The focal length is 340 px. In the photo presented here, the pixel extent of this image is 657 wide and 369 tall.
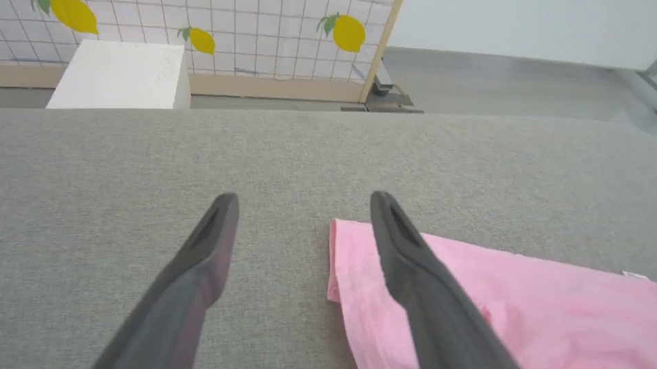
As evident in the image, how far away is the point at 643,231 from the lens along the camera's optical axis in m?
0.341

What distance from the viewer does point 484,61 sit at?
3.565 feet

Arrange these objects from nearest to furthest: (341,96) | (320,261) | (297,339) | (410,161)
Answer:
(297,339) → (320,261) → (410,161) → (341,96)

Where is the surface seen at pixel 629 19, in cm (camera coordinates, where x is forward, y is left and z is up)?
(104.4, -88.4, 48.6)

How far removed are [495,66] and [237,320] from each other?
1.170 metres

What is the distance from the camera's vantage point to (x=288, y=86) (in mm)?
799

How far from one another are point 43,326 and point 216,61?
2.162 ft

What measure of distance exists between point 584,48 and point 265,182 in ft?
4.118

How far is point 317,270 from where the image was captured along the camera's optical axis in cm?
23.1

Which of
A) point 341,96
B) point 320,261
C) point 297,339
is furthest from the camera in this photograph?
point 341,96

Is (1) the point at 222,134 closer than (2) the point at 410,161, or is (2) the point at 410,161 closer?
(1) the point at 222,134

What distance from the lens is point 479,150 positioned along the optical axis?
35.1 cm

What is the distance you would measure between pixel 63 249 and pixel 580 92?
1390 mm

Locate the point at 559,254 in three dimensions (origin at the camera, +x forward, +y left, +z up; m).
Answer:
(0.293, -0.186, -0.057)

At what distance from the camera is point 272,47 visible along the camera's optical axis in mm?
718

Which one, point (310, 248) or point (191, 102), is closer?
point (310, 248)

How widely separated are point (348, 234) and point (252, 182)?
8.4cm

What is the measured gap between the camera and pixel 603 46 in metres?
1.110

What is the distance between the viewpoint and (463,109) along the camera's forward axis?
945 mm

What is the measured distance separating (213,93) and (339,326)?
70.1 centimetres

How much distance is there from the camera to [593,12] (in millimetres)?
1000

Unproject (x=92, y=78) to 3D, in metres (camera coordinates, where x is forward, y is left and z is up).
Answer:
(0.569, 0.433, 0.195)

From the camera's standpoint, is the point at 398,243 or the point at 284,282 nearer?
the point at 398,243
